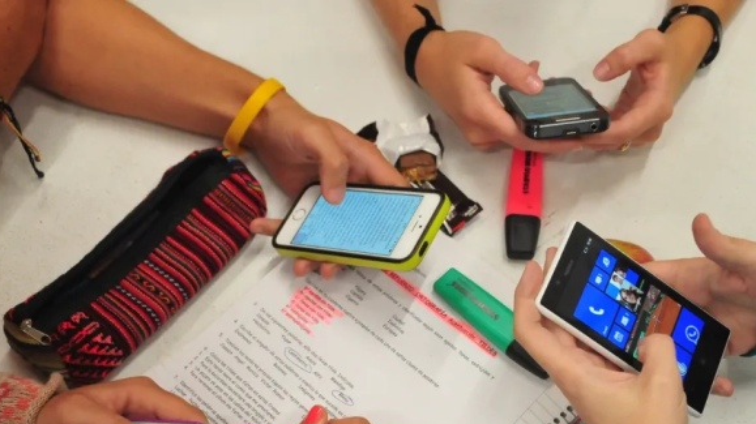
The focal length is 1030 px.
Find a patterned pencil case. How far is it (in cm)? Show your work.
Pixel: (139, 272)
Edge pixels: (34, 365), (248, 172)
Span in pixels = sqrt((248 - 34)^2 + (365 - 172)^2) = 288 px
Actual span: about 20.7 cm
Depth = focal length * actual span / span in pixels = 1030 * 20.7 / 288 = 74.0 cm
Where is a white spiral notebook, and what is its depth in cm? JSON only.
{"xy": [383, 384], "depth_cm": 72.9}
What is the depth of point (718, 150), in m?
0.802
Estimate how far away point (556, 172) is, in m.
0.805
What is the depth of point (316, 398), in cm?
72.8
